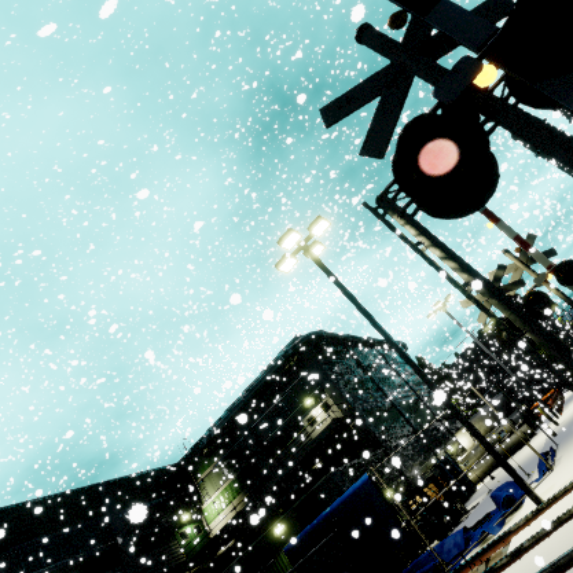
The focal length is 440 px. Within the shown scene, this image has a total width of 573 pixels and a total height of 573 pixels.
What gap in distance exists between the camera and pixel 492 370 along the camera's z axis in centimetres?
6612

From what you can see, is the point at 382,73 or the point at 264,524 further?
the point at 264,524

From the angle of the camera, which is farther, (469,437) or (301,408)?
(469,437)

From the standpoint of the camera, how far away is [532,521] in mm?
10181

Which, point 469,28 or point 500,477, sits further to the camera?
point 500,477

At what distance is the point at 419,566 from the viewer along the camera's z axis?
564 inches

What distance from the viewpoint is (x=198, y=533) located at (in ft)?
108

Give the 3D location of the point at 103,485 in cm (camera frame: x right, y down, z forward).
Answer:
(-1322, 1422, 3266)

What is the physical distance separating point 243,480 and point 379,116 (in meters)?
35.6

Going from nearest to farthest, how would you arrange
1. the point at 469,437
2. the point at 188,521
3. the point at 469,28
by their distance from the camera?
1. the point at 469,28
2. the point at 188,521
3. the point at 469,437

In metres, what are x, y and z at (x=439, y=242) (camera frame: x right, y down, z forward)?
(4.59, -1.38, 13.31)

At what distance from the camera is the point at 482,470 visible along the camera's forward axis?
109 feet

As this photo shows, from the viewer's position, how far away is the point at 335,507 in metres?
14.3

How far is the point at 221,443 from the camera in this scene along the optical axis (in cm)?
3710

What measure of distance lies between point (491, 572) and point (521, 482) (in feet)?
10.9

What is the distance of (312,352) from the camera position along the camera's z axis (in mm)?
34035

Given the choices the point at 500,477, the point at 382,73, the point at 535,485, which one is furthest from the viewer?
the point at 500,477

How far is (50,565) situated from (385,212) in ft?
93.0

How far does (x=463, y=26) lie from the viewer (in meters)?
3.77

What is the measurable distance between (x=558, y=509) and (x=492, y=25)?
31.6 feet

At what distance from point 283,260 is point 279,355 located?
2072 cm

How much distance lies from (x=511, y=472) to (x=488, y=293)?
177 inches

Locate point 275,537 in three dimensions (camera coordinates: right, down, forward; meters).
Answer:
(-0.61, 13.24, 24.54)
